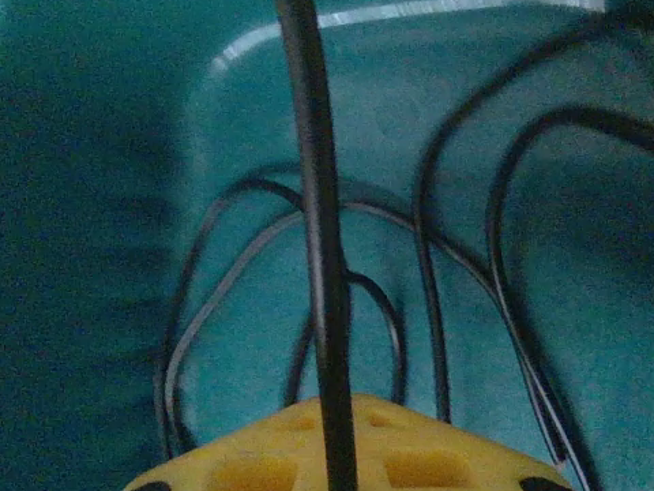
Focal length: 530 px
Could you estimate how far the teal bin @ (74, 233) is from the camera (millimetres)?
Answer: ~141 mm
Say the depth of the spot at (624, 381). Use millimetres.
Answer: ~119 mm
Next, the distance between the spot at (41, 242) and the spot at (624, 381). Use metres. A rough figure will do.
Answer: ~0.14 m
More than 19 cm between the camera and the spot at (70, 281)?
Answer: nope
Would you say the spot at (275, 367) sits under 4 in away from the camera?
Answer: nope
